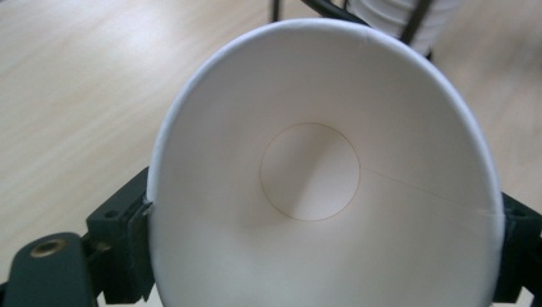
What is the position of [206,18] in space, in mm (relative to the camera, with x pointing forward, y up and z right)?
(311, 153, -73)

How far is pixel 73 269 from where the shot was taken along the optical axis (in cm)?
5.3

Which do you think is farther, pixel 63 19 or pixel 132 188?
pixel 63 19

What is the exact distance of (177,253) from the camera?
0.074 metres

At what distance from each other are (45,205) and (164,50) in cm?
17.8

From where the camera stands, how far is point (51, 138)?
0.239 meters

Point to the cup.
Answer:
[320,192]

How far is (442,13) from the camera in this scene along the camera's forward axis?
21.2cm

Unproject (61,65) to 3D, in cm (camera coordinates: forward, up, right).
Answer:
(27.5, 8.8, -21.0)

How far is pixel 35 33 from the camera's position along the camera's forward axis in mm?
294

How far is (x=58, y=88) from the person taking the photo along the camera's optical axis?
263mm

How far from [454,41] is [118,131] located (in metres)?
0.360

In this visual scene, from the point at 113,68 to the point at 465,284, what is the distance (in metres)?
0.316

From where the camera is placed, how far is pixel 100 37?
0.294 m

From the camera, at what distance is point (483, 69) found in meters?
0.288

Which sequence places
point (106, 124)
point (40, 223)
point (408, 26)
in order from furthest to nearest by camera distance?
point (106, 124)
point (40, 223)
point (408, 26)

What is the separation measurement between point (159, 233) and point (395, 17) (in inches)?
9.11

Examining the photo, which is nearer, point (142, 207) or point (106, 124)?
point (142, 207)
